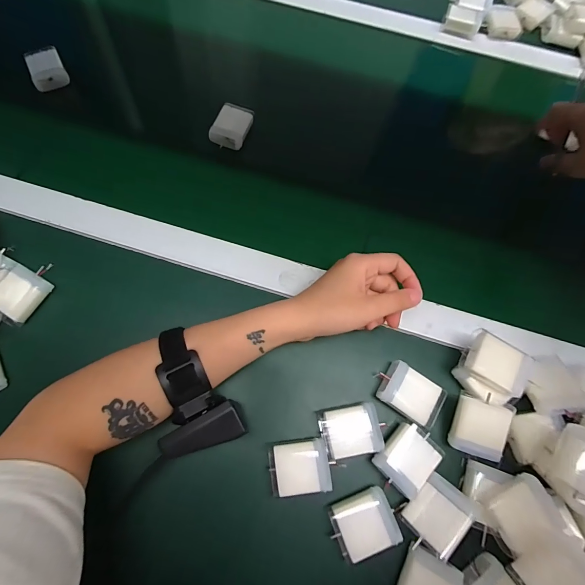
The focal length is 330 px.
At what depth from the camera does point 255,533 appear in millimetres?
300

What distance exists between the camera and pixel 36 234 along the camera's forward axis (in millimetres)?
332

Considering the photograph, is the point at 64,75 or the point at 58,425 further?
the point at 64,75

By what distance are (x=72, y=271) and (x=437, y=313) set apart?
1.317ft

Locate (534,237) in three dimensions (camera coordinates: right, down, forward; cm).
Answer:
(32.9, -7.8, 49.9)

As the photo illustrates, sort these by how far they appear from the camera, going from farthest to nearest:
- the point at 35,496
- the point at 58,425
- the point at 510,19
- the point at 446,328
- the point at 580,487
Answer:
the point at 510,19 > the point at 446,328 > the point at 580,487 > the point at 58,425 > the point at 35,496

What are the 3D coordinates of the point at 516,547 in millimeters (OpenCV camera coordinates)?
(172, 199, 285)

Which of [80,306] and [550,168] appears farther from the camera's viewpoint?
[550,168]

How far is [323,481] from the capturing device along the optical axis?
0.965ft

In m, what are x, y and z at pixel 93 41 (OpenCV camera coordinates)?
(-0.371, -0.465, 0.577)

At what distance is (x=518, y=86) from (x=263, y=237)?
2.243 ft

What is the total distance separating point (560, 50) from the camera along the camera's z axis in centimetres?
54.0

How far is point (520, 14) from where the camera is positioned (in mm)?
532

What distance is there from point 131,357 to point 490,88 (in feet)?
3.100

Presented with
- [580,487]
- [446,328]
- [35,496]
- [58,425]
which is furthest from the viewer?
[446,328]

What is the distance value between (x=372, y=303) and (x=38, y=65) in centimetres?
50.0

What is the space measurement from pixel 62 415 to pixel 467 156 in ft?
2.793

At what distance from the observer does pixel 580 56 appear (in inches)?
20.79

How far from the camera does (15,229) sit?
33.1 cm

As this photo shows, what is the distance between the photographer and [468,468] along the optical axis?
1.055 ft

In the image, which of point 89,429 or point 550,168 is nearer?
point 89,429

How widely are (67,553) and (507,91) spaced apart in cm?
106.3

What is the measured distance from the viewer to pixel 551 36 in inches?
20.95
